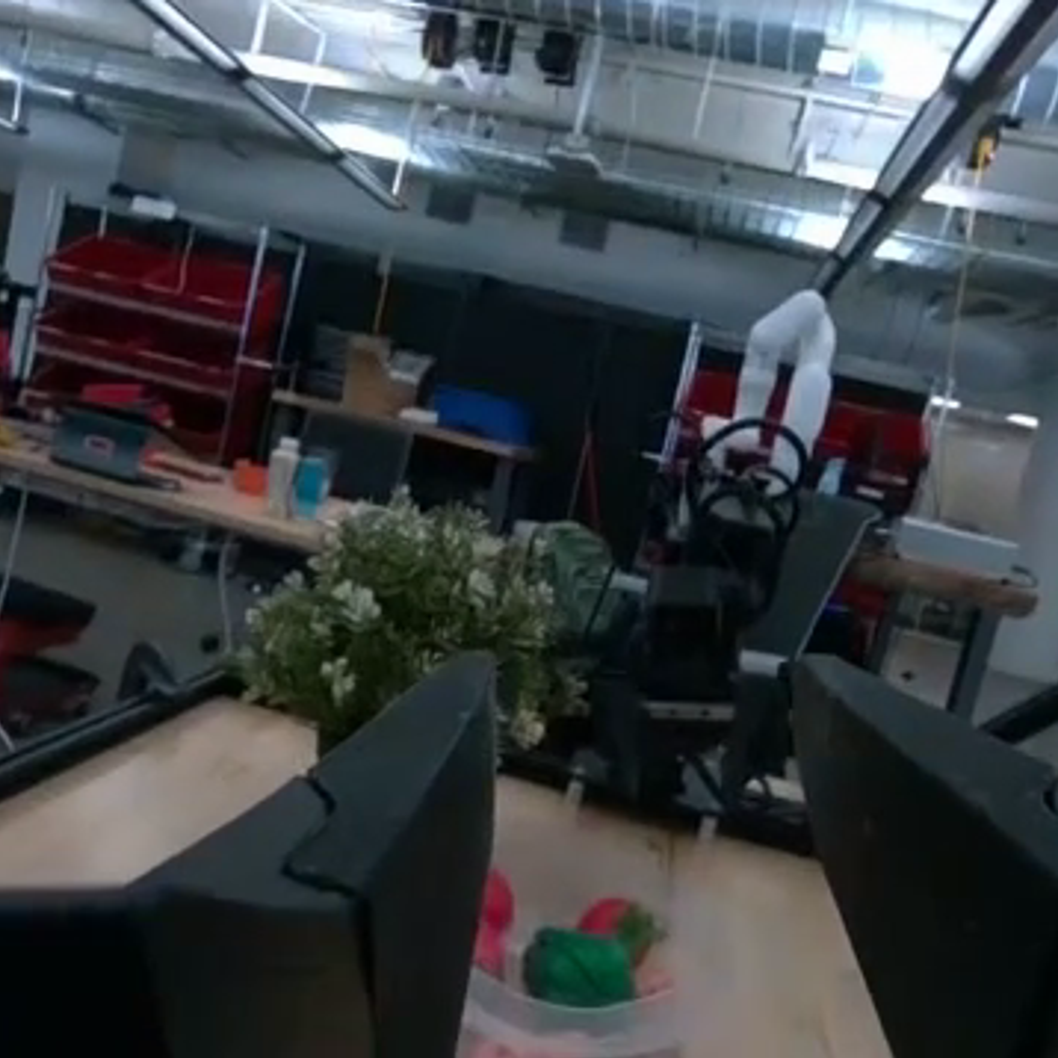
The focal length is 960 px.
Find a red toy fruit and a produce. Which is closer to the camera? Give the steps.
Red toy fruit: pixel (616, 917), depth ≈ 49.9 cm
Produce: pixel (574, 964), depth ≈ 43.5 cm
Compare the depths: 43.5 < 49.9
Closer: produce
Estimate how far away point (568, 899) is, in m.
0.594
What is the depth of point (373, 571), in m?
0.536
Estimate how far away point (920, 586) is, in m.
2.384
